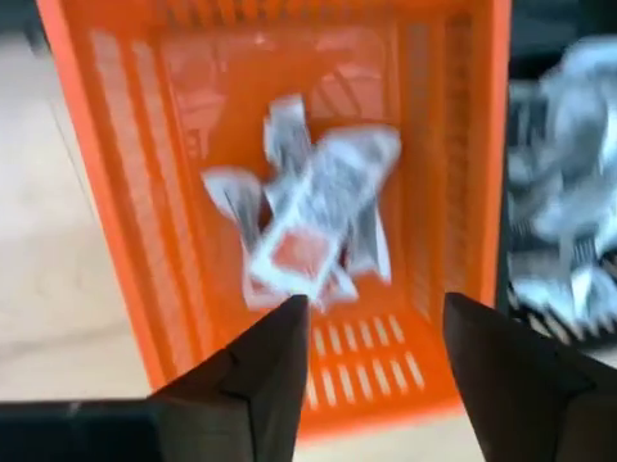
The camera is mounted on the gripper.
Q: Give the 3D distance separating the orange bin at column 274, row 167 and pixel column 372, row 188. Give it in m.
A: Straight line: 0.039 m.
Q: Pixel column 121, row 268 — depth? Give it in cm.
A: Pixel column 121, row 268 sits about 11.6 cm away.
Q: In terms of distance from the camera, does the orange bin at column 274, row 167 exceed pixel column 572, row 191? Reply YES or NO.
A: YES
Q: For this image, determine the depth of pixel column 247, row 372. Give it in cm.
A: Somewhere near 6.5 cm.
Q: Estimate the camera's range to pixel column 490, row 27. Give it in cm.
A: Approximately 10.6 cm.
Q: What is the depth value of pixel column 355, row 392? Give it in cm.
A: The depth is 15.7 cm.
